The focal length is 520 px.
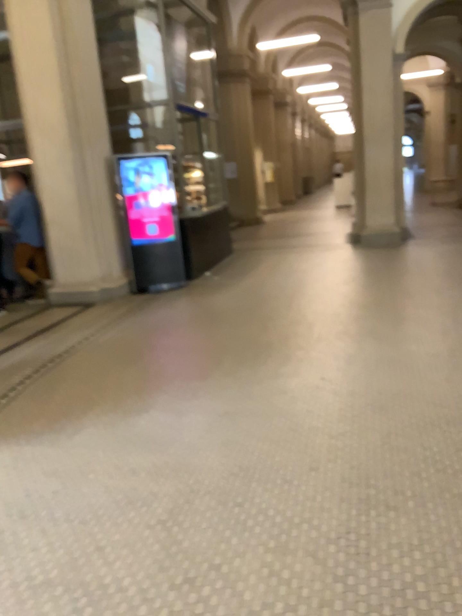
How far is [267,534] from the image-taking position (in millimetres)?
2133

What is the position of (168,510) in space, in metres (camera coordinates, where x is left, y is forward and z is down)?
(0.29, 2.35, 0.93)

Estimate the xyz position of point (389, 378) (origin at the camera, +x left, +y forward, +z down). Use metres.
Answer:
(-1.09, 3.56, 0.49)

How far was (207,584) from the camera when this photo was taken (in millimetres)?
1893

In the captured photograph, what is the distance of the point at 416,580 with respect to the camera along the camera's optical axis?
1.84m

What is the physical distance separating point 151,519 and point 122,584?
0.38 m

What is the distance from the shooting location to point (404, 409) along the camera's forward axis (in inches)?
122

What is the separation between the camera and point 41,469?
2812 mm

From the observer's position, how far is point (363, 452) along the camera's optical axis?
2.67 meters

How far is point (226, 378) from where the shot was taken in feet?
12.6

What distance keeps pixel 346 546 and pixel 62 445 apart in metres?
1.78

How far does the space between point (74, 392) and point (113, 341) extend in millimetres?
1166

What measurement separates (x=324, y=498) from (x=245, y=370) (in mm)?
1689

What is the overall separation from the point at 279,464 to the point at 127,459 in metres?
0.83

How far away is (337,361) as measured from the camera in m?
3.95

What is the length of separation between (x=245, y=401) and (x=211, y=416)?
0.90ft

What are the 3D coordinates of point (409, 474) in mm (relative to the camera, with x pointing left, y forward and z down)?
(-840, 2455, 796)

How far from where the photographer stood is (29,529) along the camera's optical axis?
2.31 meters
